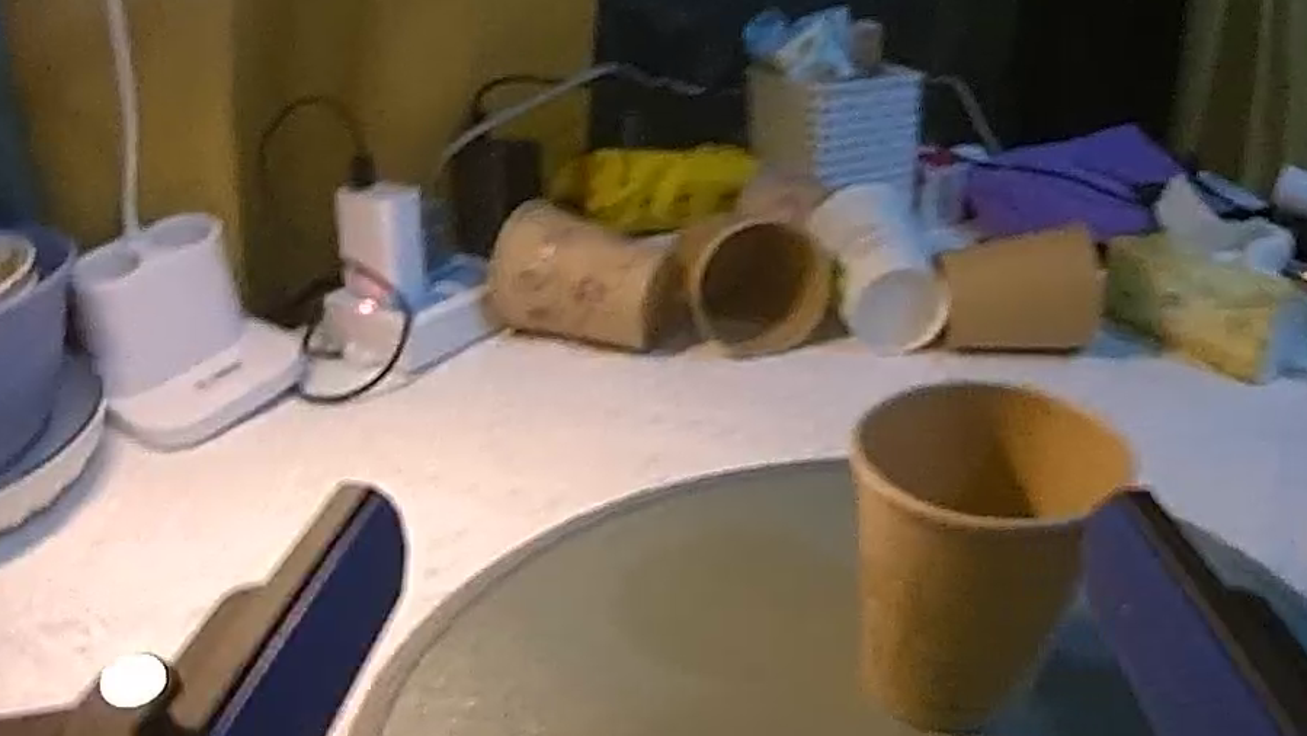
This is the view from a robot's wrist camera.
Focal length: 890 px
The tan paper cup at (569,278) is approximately 5.9cm in width.
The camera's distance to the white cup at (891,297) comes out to 44.7cm.
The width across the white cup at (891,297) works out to 4.7cm.
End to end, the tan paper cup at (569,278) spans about 9.6cm.
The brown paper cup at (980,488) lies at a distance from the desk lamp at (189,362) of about 36.2cm.
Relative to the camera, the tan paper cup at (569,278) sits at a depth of 44.2cm.
